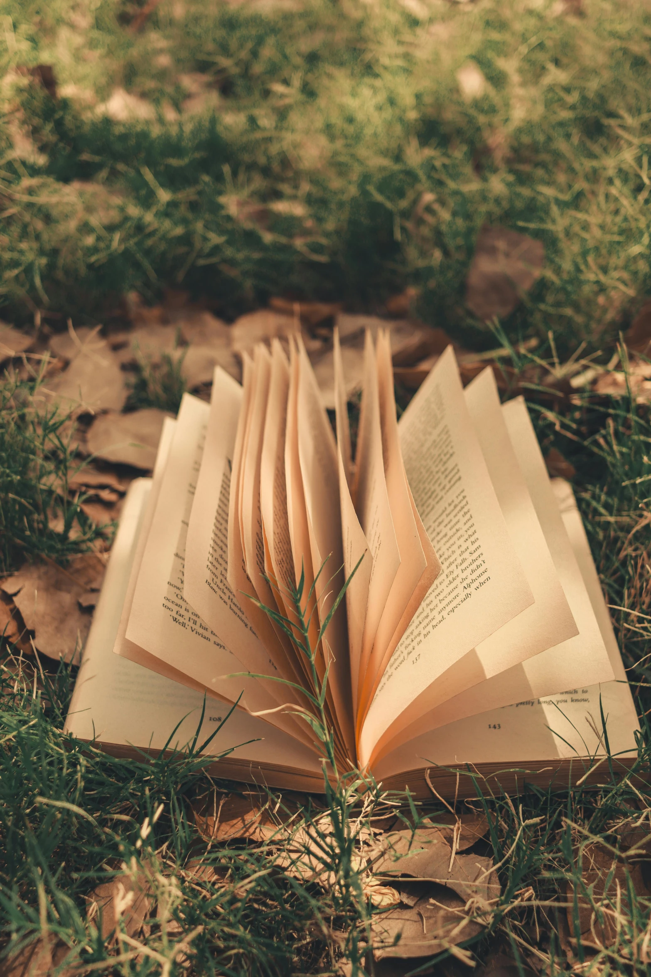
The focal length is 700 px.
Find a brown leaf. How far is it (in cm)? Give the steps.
Position in the image: (434, 863)
Opposite edges: (377, 844), (499, 884)
Size in the image = √((499 − 377)² + (884 − 844)²) = 128 px
True size ≈ 5.3 cm
Distance = focal length × true size / size in the image = 700 × 5.3 / 128 = 29.0 cm
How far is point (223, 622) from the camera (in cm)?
29.3
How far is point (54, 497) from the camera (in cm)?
41.3
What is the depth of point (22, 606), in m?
0.368
